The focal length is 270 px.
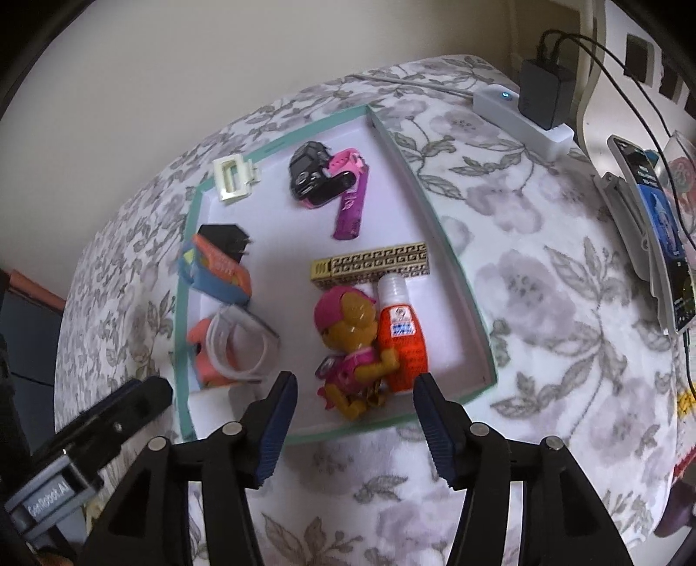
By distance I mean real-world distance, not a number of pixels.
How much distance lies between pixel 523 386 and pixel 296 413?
0.503 ft

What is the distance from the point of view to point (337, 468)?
0.511 ft

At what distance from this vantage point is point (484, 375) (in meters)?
0.146

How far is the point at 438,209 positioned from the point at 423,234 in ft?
0.093

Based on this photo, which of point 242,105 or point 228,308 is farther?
point 242,105

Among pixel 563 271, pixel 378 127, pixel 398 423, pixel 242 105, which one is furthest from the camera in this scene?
pixel 242 105

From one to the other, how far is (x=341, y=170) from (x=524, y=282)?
163mm

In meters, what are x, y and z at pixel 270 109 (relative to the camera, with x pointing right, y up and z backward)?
(-0.141, 0.337, -0.351)

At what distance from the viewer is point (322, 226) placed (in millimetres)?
220

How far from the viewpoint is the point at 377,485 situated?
0.475ft

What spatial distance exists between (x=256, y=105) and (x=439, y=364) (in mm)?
511

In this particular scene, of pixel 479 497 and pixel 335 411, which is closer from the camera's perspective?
pixel 479 497

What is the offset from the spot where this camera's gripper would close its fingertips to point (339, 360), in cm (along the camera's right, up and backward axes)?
(-0.9, 0.6, -2.3)

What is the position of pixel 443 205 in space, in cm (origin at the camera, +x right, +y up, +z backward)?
(7.2, 8.1, -19.6)

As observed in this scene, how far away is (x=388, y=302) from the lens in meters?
0.162

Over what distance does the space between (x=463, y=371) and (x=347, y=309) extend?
8.1cm

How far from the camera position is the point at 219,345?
0.182 metres

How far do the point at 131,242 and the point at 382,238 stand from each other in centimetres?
47.4

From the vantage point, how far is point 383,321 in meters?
0.158

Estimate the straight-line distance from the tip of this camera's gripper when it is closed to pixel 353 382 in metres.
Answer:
0.018

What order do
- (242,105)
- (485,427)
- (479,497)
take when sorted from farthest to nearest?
(242,105)
(485,427)
(479,497)

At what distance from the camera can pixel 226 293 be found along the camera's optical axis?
190 millimetres

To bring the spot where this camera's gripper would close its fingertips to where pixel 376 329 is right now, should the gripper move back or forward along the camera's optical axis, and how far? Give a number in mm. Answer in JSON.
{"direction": "forward", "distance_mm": 24}

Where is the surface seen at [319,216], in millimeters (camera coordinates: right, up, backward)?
(-29, 79, -225)

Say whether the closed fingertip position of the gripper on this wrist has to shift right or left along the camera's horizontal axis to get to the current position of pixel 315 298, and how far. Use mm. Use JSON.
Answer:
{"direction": "left", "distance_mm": 29}

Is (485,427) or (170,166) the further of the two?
(170,166)

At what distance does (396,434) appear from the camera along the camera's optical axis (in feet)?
0.504
